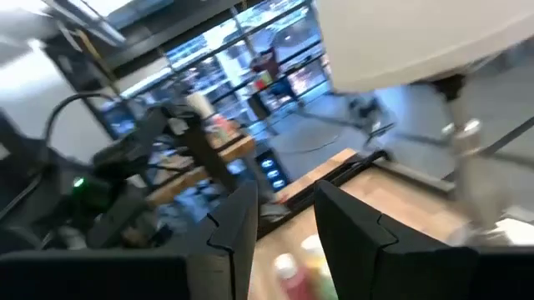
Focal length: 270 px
Ignoring sideways offset, the white shade at column 397, row 41 is ahead of the fingertips along the tool axis by 14.8 centimetres.
To bring the tool in line with the white shade at column 397, row 41, nudge it right.
